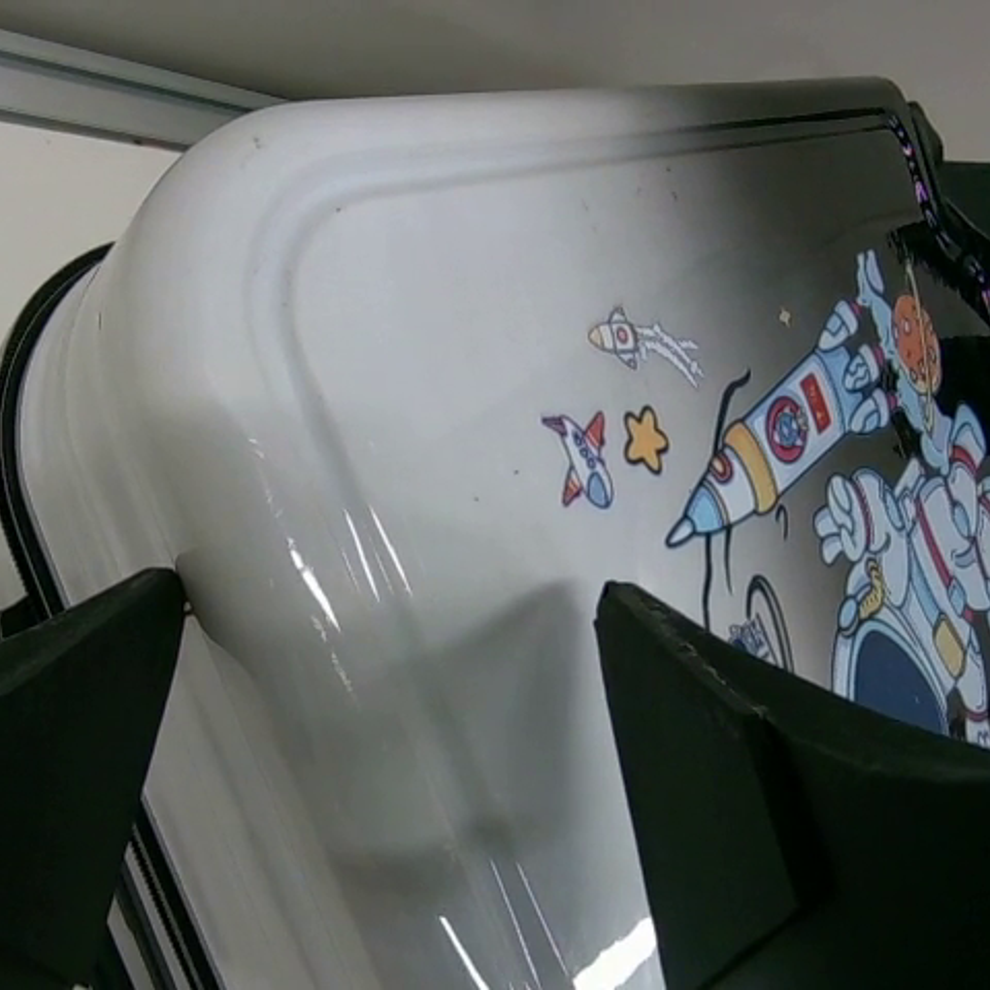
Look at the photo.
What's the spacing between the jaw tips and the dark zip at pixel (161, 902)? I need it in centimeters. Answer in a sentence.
The separation between the fingertips and the dark zip at pixel (161, 902) measures 8.6 cm.
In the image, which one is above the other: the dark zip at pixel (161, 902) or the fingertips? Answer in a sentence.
In the image, the fingertips are above the dark zip at pixel (161, 902).
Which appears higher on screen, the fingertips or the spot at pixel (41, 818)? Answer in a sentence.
The fingertips are higher in the frame.
